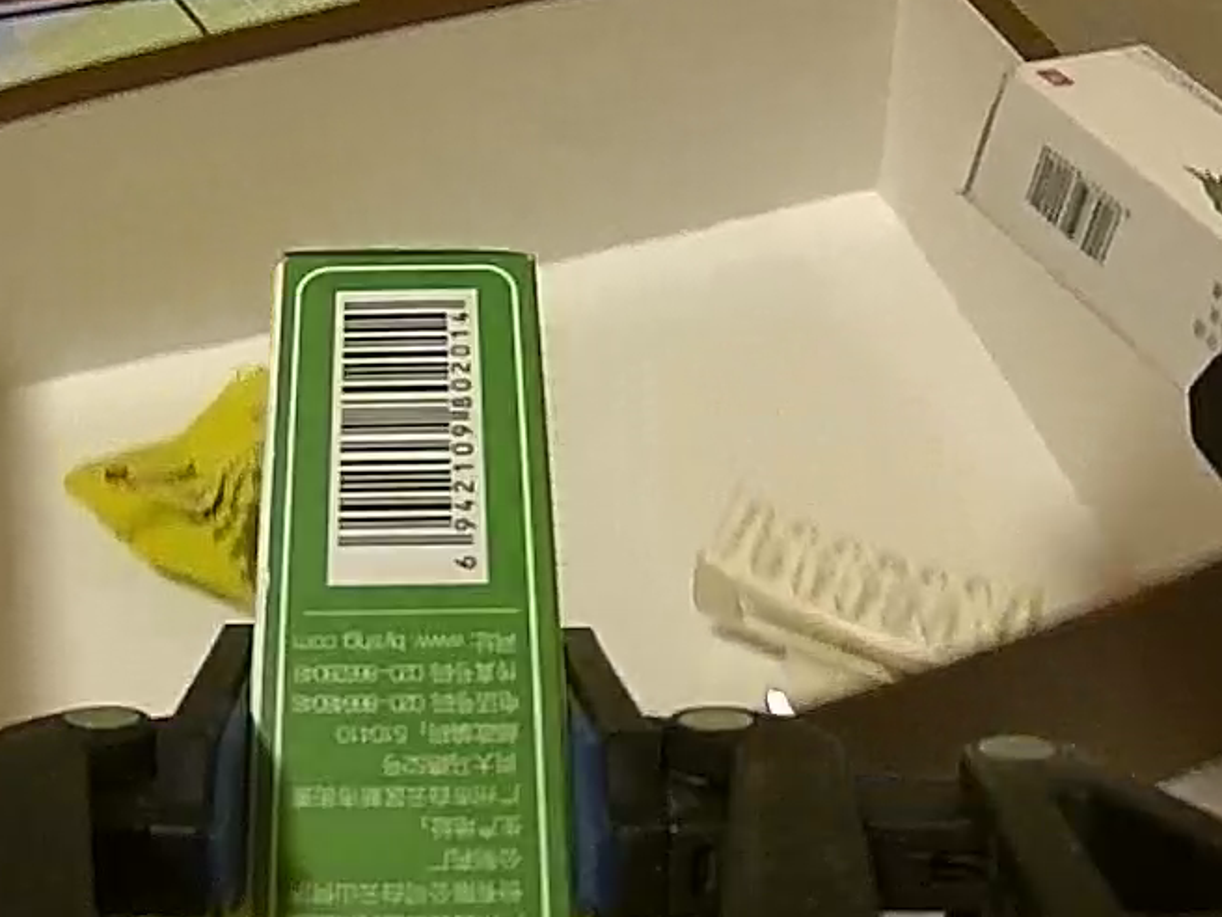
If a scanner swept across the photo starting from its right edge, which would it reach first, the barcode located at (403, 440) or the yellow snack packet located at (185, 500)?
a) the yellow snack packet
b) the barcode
b
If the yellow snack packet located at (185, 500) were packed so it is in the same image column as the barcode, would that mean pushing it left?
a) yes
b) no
b
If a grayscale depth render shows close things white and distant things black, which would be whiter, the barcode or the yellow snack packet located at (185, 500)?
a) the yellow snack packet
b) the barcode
b
